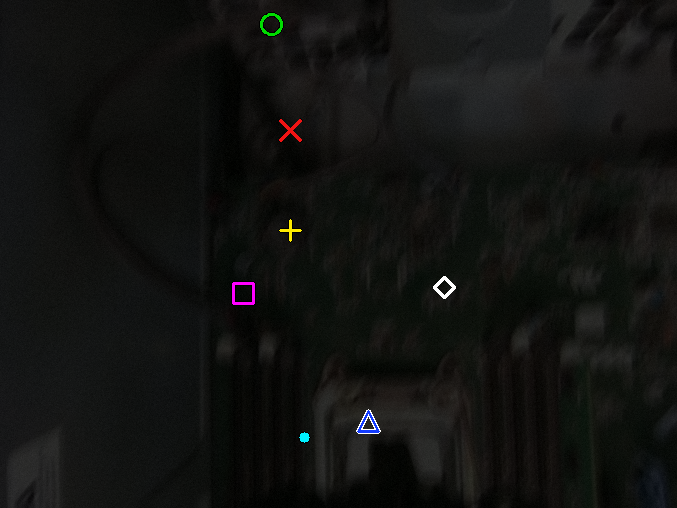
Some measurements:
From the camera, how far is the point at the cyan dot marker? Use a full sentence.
The distance between the lens and the point at the cyan dot marker is 206 millimeters.
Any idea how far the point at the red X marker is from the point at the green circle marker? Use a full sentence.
Going straight from the point at the red X marker to the point at the green circle marker covers 95 millimeters.
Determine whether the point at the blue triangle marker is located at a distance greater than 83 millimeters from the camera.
yes
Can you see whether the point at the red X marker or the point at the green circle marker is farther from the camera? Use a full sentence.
Comparing how far the point at the red X marker and the point at the green circle marker are from the camera, the farther is the point at the red X marker.
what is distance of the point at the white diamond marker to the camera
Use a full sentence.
The z-distance from the camera to the point at the white diamond marker is 205 millimeters.
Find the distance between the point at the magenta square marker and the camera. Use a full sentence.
The point at the magenta square marker has a depth from the camera of 216 millimeters.
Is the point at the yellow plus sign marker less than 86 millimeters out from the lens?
no
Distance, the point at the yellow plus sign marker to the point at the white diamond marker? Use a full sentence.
distance from the point at the yellow plus sign marker to the point at the white diamond marker is roughly 81 millimeters
